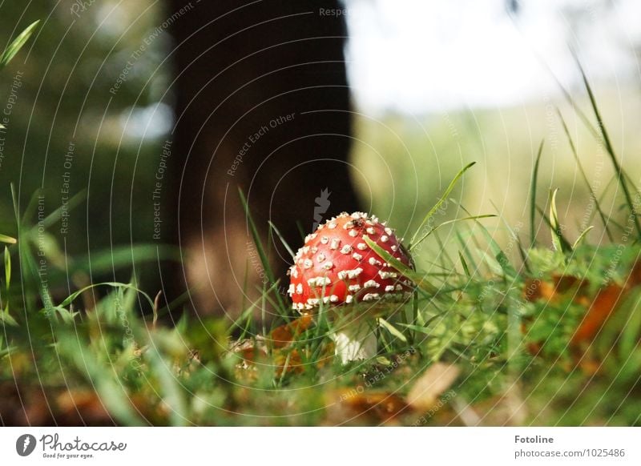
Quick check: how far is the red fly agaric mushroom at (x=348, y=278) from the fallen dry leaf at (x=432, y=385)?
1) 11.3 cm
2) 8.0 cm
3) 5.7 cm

1

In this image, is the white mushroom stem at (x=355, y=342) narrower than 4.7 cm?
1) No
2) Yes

2

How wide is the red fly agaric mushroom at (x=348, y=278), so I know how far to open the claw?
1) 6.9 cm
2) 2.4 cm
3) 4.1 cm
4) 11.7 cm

1

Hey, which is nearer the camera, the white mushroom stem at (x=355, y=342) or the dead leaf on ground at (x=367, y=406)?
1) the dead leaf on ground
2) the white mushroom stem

1

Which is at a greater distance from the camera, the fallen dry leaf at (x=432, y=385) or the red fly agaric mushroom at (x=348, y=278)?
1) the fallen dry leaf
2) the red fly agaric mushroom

2

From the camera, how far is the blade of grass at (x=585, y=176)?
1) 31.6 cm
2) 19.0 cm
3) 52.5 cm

3

